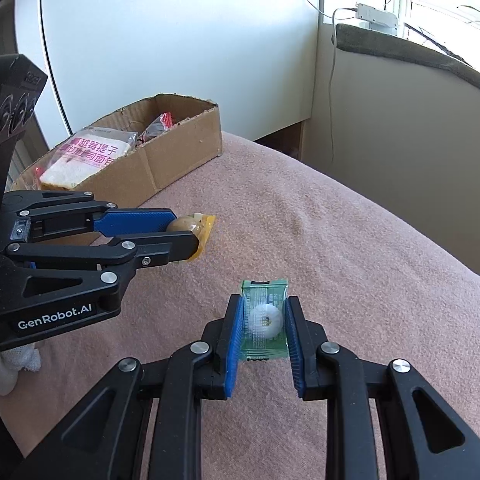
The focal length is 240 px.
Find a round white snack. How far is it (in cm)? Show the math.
Location: (264, 318)
Edge pixels: (265, 303), (265, 339)
Size in the image = 339 - 303 = 36 px
Real size ≈ 1.8 cm
Distance = focal length * real size / size in the image = 240 * 1.8 / 36 = 12.0 cm
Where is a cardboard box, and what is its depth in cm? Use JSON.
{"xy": [134, 177], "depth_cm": 19.0}
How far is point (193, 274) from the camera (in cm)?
16.7
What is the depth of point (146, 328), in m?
0.140
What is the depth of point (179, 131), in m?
0.200
